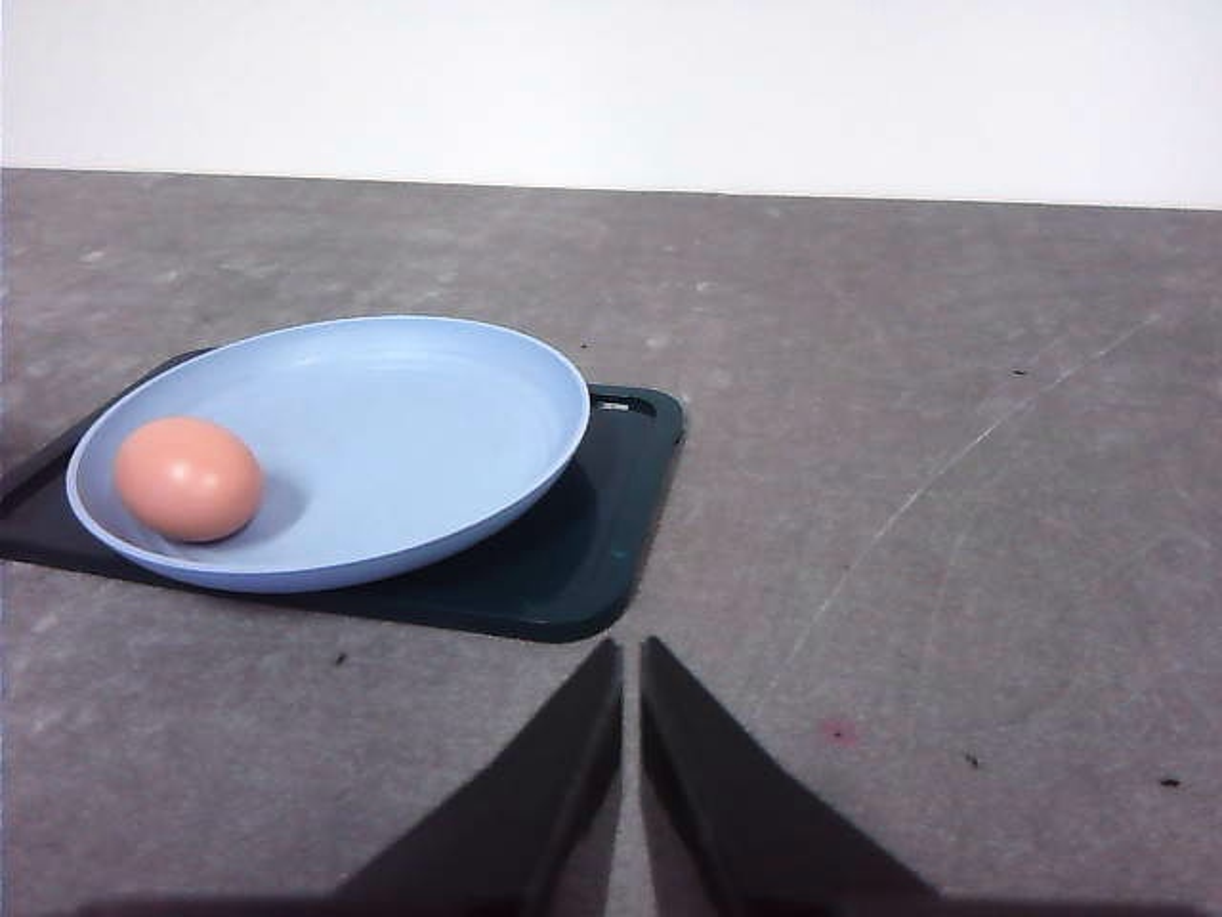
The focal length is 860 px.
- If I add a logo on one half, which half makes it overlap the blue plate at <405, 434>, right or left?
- Left.
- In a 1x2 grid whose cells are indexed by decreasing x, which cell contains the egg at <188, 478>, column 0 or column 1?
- Column 1.
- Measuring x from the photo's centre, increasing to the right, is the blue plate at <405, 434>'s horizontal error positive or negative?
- Negative.
